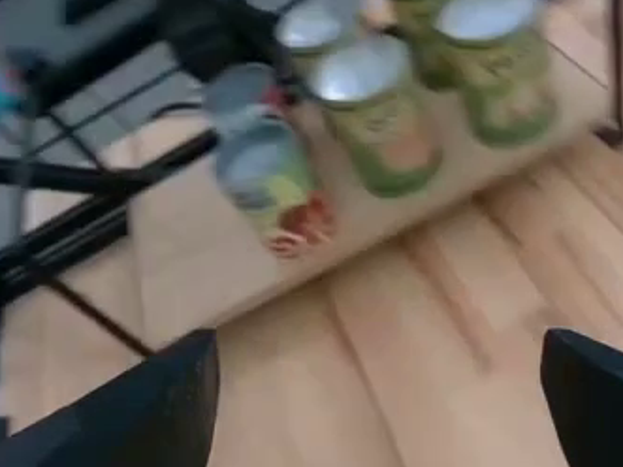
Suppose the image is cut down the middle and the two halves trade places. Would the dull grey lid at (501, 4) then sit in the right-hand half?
no
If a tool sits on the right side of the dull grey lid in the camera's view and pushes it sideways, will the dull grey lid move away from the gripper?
no
